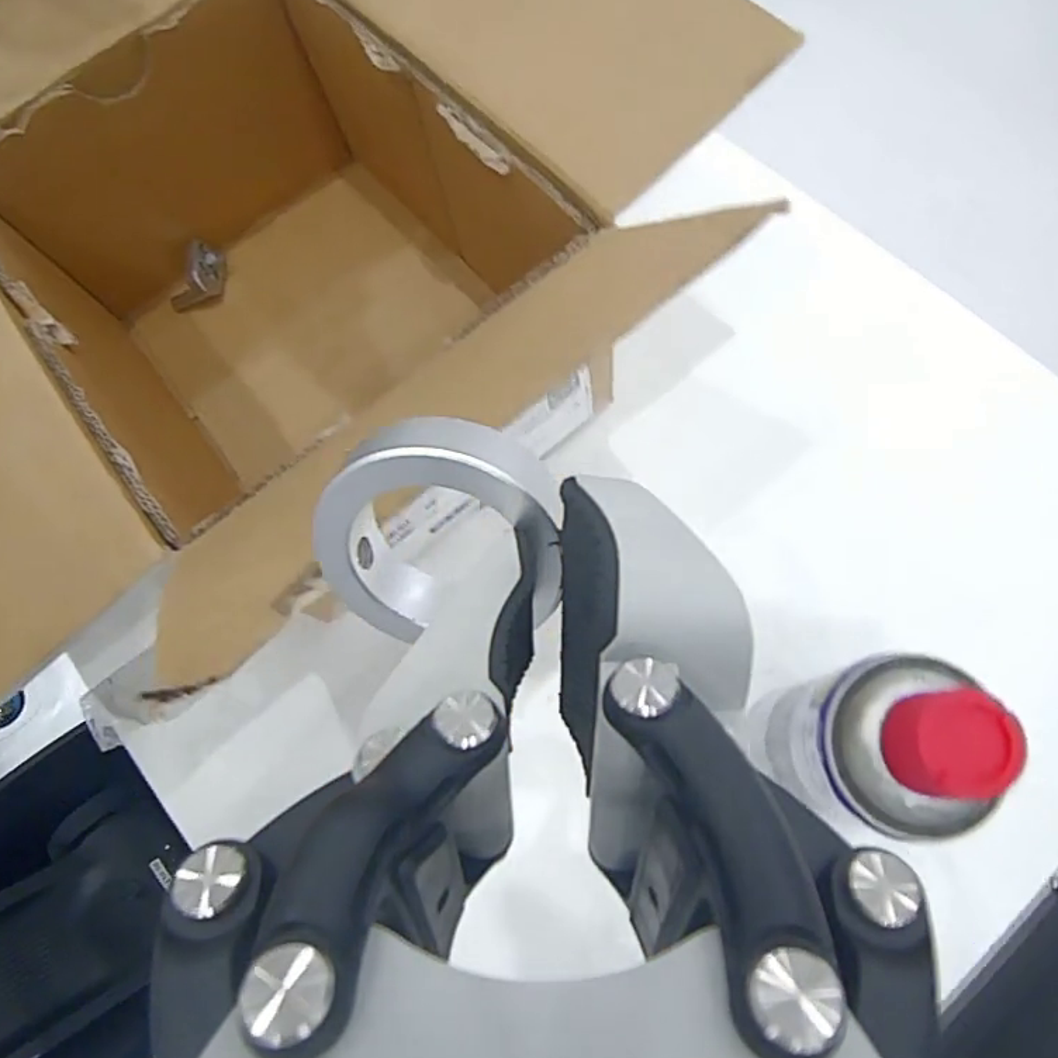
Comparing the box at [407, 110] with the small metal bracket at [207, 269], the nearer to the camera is the box.
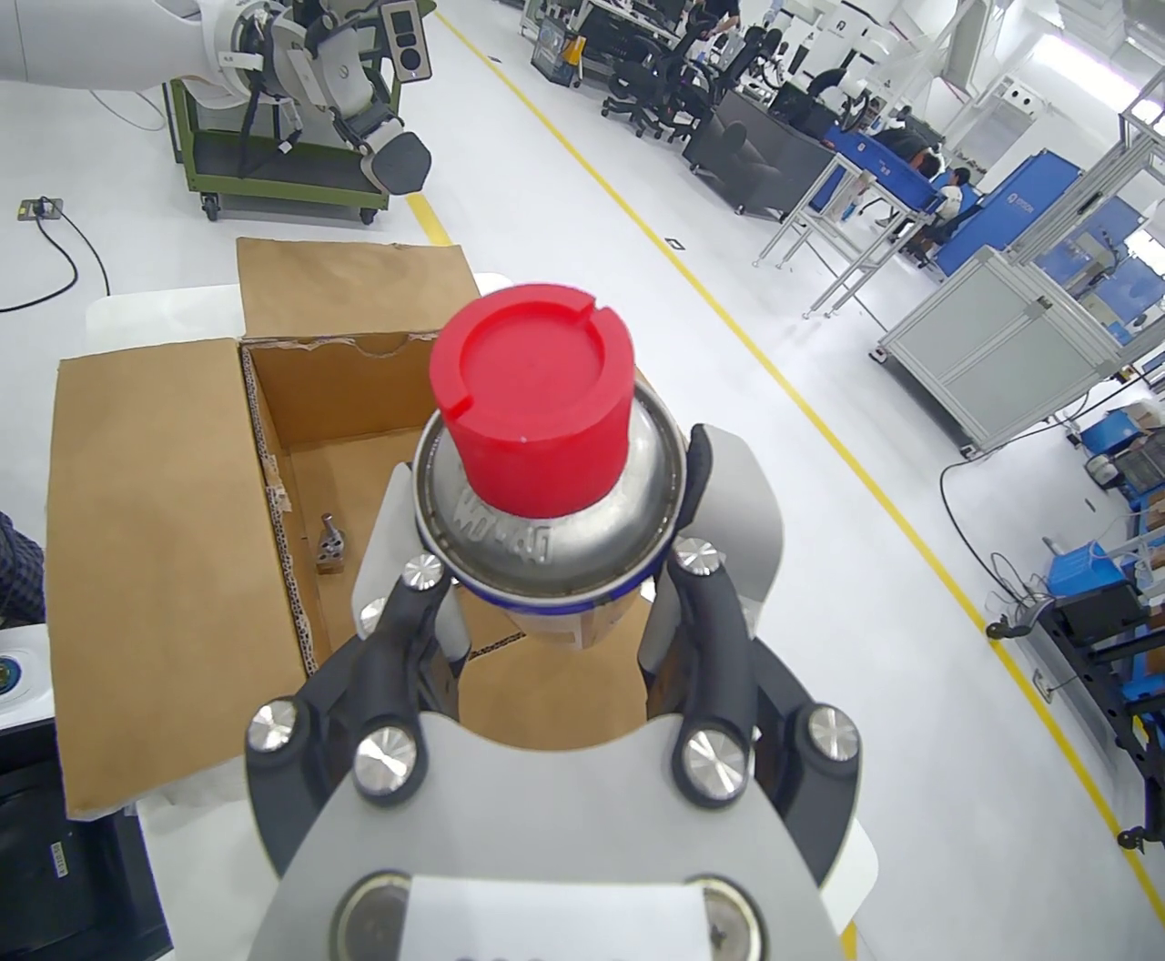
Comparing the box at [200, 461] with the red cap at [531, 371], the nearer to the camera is the red cap.
